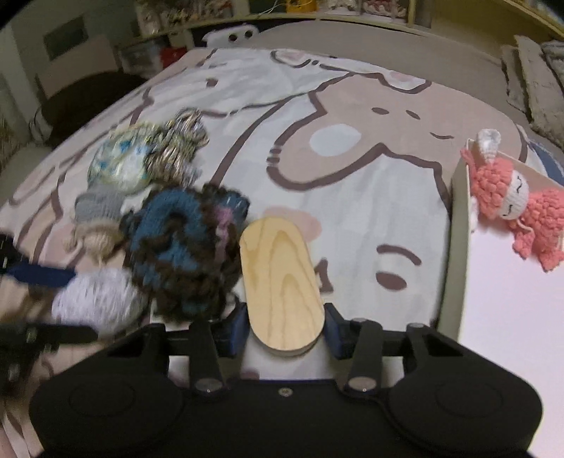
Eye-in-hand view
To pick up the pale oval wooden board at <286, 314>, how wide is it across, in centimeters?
approx. 3.6cm
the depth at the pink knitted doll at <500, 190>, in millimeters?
approx. 154mm
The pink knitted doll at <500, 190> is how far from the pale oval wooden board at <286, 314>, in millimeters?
approx. 188mm
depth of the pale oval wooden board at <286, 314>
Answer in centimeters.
approx. 12.3cm
